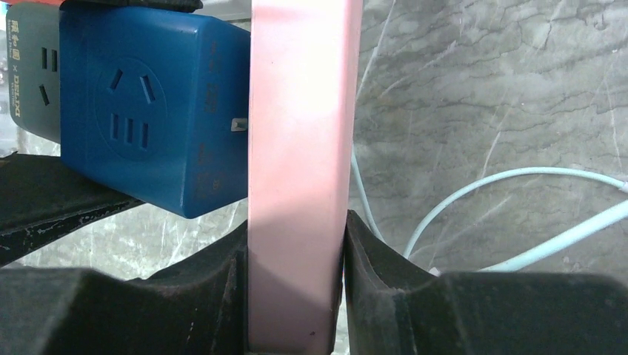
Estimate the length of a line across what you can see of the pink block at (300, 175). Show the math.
Real span ≈ 2.9 cm
Opposite edges: (250, 174), (349, 177)
Span in the image = √((349 − 250)² + (177 − 174)²) = 99 px
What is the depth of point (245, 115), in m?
0.10
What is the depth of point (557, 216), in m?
0.14
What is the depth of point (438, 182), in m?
0.17
